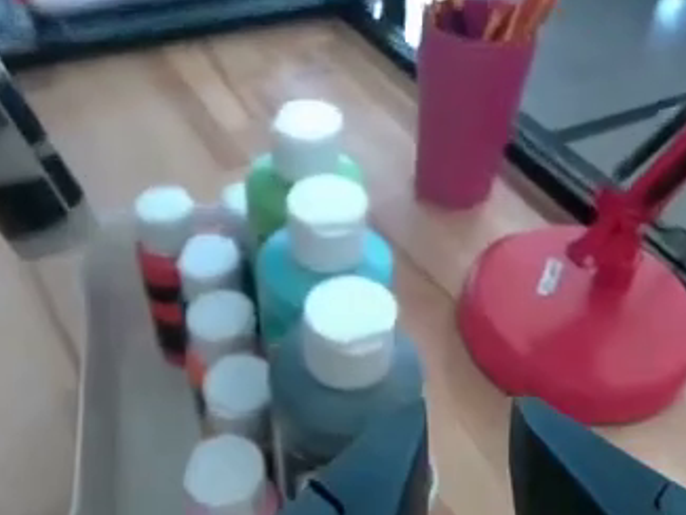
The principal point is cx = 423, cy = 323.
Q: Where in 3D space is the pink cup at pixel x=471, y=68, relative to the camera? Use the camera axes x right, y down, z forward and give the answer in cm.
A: (3.3, -15.2, 42.5)
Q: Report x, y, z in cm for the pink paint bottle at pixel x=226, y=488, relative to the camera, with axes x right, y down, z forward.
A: (-6.3, 5.7, 22.5)
